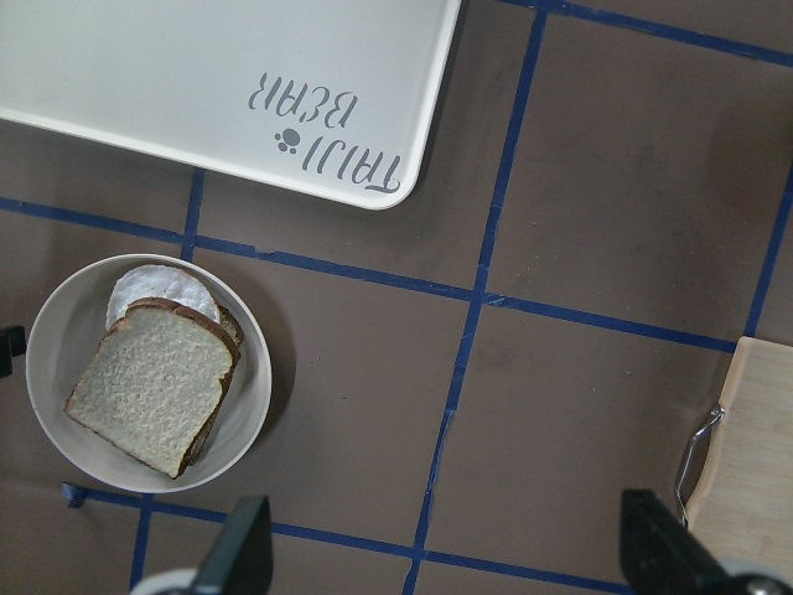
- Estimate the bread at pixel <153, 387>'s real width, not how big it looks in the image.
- Approximately 10.4 centimeters.
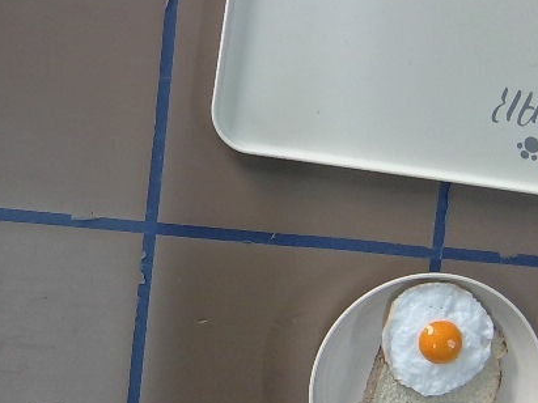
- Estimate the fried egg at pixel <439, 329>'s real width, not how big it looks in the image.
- Approximately 9.0 centimeters.
